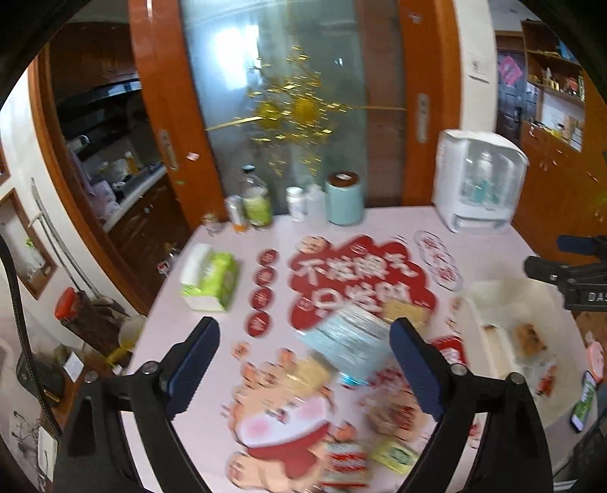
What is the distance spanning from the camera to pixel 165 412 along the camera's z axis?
5.1 cm

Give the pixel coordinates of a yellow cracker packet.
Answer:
(403, 313)

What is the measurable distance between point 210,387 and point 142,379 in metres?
0.377

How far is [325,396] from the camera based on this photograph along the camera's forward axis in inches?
13.33

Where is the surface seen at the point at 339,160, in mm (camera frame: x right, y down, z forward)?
(117, -297, 673)

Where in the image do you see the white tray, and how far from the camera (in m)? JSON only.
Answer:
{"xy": [480, 304], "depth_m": 0.383}

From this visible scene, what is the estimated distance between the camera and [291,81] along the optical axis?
0.504m

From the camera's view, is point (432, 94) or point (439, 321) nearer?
point (439, 321)

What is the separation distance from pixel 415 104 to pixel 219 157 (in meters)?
0.619

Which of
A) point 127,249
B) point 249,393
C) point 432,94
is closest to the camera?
point 249,393

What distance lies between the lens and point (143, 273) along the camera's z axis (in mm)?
1260

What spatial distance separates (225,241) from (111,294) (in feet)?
3.467

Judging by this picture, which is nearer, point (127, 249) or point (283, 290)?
point (283, 290)

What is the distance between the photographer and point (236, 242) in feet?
2.239

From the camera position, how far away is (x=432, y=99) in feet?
1.584

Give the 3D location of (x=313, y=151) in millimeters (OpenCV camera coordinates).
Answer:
(35, -314, 647)

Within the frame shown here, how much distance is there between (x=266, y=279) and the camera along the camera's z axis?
0.555m

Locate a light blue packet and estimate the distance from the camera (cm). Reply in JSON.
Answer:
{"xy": [348, 339], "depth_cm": 37.2}

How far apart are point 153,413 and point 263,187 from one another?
0.655m

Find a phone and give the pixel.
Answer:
[584, 399]

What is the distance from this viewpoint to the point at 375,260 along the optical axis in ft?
1.825
